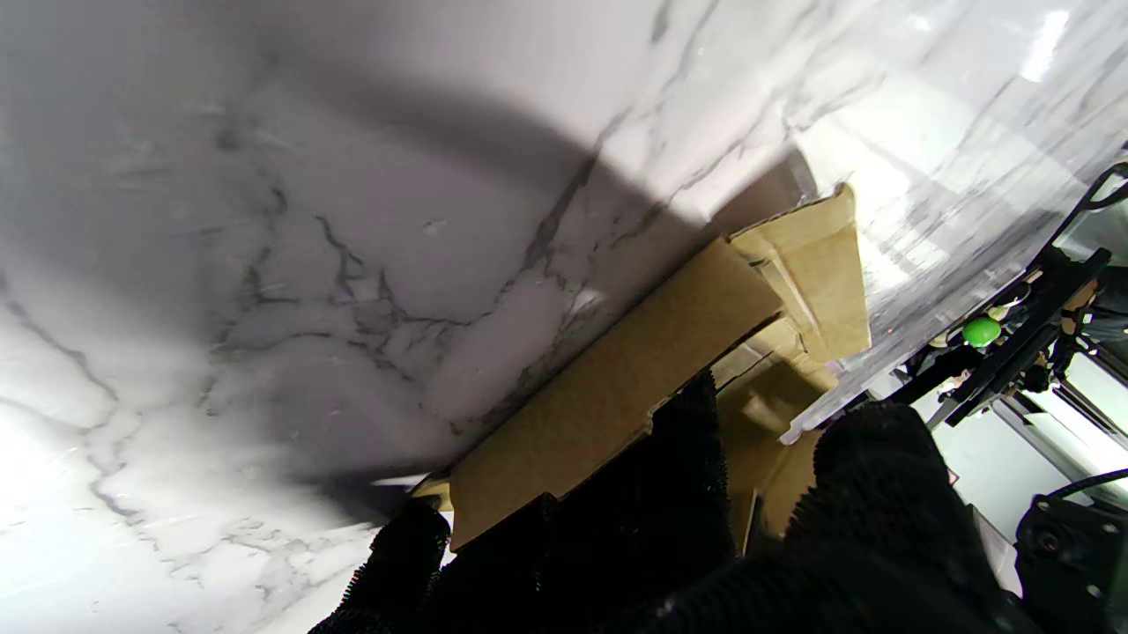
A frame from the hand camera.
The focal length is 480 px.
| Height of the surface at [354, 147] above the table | 0.0 centimeters |
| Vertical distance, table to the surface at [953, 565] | 7.3 centimeters |
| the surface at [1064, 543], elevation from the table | 14.0 centimeters |
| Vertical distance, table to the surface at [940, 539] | 7.0 centimeters |
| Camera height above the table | 5.7 centimeters |
